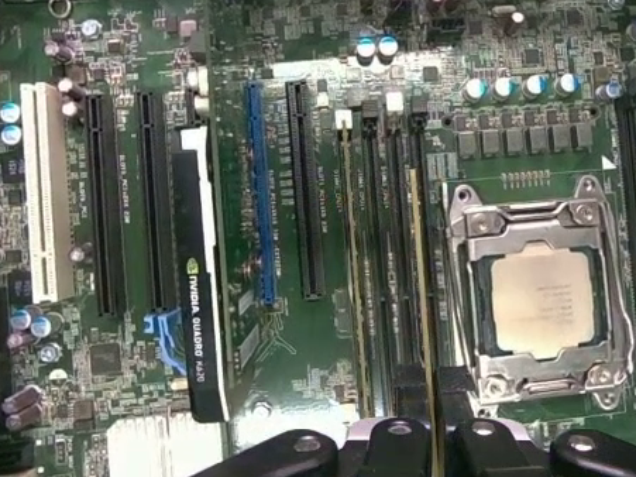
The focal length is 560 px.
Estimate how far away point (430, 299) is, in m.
0.236
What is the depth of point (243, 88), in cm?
21.3
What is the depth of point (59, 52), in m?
0.223
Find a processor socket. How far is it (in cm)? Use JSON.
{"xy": [542, 304], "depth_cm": 23.6}
